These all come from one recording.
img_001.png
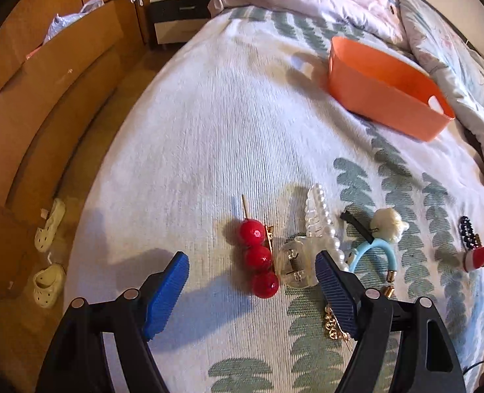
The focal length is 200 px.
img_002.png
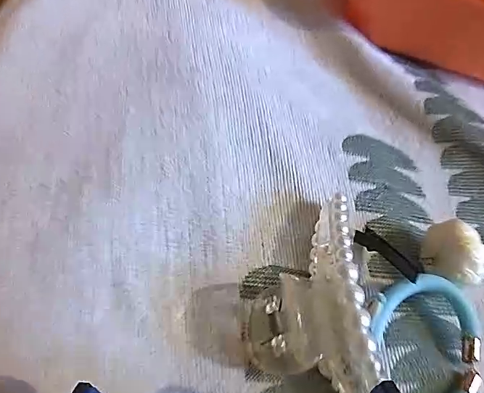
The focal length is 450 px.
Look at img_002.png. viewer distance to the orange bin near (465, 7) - 22.7 centimetres
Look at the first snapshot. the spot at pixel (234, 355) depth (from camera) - 10.9 centimetres
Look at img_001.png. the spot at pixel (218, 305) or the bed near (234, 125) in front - The spot at pixel (218, 305)
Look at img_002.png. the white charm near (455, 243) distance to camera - 17.8 centimetres
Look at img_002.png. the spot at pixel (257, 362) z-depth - 16.3 centimetres
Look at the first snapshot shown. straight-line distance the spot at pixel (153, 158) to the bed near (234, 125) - 8.2 centimetres
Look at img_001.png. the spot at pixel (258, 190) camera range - 15.9 centimetres
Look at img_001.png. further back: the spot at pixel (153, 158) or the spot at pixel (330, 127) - The spot at pixel (330, 127)
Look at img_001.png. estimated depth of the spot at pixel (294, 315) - 12.6 centimetres
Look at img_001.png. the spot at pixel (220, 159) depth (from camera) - 16.8 centimetres
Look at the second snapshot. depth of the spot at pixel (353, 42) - 26.4 centimetres
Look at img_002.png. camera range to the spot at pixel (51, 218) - 18.0 centimetres
